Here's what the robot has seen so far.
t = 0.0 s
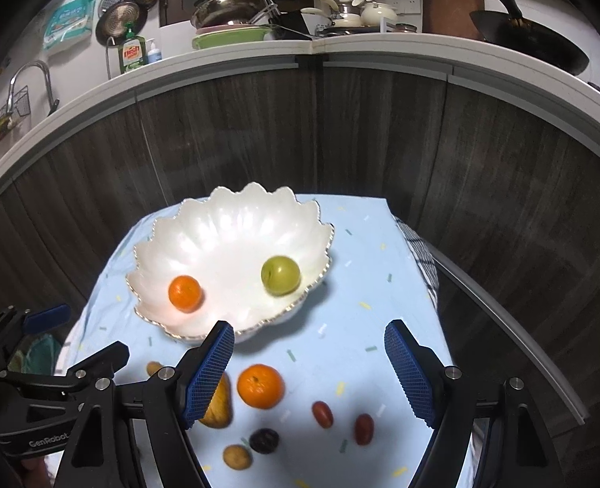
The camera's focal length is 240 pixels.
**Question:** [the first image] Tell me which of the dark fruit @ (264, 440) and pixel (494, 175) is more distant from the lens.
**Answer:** pixel (494, 175)

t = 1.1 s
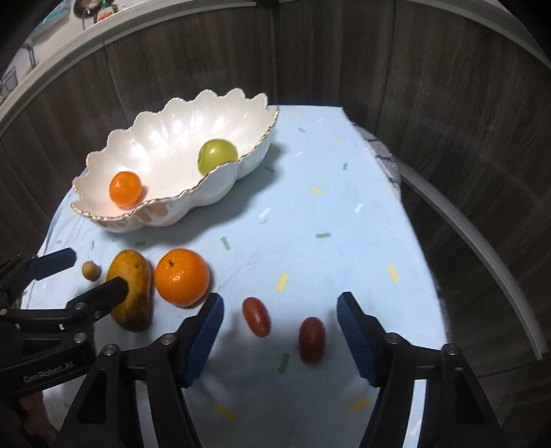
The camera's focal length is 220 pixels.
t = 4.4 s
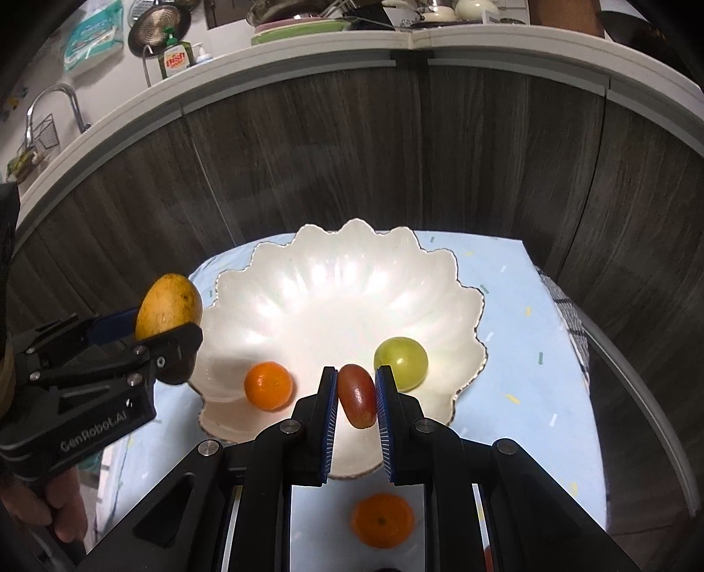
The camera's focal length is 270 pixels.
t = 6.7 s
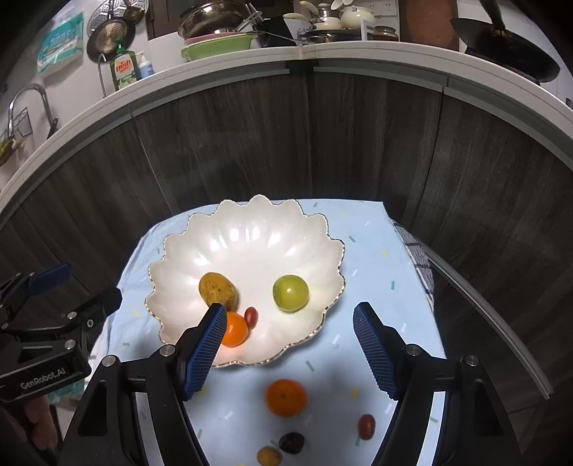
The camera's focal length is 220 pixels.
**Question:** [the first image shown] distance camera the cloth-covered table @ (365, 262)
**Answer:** 345 mm

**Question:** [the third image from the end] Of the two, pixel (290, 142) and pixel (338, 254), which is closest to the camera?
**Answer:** pixel (338, 254)

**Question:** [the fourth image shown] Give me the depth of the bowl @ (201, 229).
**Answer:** 364 mm

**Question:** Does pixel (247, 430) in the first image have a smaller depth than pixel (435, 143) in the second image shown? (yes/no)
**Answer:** yes

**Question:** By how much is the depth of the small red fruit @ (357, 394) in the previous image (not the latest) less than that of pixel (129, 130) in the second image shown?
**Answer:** 173 mm

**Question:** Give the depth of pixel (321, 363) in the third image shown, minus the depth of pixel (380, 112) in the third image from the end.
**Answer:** -56 mm

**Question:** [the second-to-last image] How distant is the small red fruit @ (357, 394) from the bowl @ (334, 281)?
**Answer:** 236 mm

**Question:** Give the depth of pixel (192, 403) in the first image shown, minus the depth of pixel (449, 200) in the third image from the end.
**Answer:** -212 mm

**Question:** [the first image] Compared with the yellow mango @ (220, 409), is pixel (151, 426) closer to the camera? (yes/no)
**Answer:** yes

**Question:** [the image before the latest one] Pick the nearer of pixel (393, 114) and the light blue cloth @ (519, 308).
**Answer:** the light blue cloth @ (519, 308)

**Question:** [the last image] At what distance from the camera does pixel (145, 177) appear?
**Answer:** 427 mm

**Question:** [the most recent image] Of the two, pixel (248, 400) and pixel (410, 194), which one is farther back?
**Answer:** pixel (410, 194)

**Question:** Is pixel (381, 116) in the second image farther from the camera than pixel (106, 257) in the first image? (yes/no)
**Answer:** no

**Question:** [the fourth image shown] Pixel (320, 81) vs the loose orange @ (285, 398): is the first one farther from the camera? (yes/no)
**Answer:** yes

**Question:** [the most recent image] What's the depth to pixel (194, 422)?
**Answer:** 193 mm

